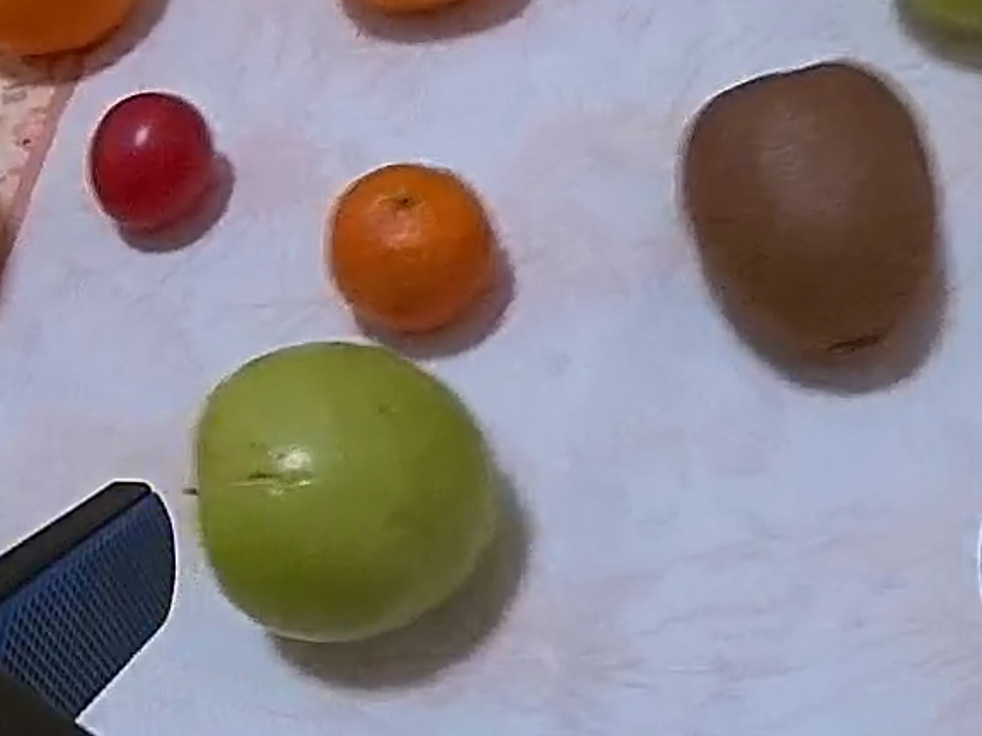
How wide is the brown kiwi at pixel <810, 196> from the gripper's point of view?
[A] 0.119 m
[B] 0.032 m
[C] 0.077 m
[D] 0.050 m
D

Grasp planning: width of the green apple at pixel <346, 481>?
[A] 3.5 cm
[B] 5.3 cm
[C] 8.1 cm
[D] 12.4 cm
B

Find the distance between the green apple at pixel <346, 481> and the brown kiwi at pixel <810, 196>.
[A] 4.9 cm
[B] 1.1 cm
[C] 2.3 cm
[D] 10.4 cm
D

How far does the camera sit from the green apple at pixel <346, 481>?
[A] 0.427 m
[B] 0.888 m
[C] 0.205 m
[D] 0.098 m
C

